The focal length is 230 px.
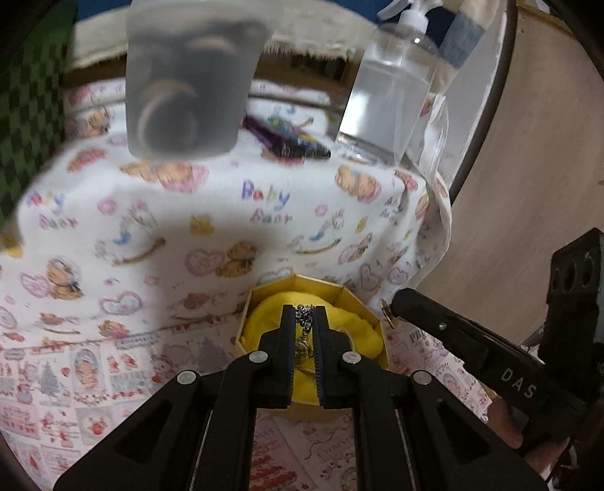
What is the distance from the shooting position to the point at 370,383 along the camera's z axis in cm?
6.0

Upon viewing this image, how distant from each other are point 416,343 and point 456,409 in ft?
0.745

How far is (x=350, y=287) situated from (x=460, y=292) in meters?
0.154

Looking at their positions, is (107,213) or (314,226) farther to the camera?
(314,226)

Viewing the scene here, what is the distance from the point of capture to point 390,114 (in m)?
0.182

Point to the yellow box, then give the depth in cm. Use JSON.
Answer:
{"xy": [375, 325], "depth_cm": 19.3}

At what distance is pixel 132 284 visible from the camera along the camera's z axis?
123 millimetres

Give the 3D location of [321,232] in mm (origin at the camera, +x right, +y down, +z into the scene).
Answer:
(15, -14, 169)

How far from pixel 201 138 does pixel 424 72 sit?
0.203 meters

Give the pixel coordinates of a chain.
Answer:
(304,321)

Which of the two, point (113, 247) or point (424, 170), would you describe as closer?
point (113, 247)

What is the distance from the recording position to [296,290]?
21.5cm

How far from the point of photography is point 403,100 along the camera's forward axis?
169 millimetres

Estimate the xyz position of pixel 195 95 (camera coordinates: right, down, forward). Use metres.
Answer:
(-0.052, -0.078, 0.088)

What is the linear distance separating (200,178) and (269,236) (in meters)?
0.062

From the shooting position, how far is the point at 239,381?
0.062 m

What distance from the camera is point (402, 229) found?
0.209 meters

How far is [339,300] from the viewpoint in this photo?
0.713 feet
